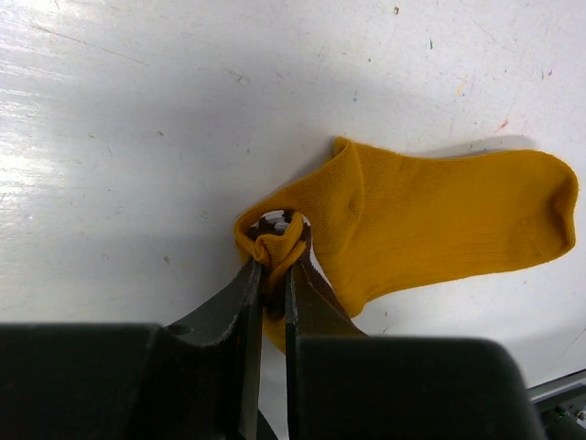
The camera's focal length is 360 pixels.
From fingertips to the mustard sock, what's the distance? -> 3.9 in
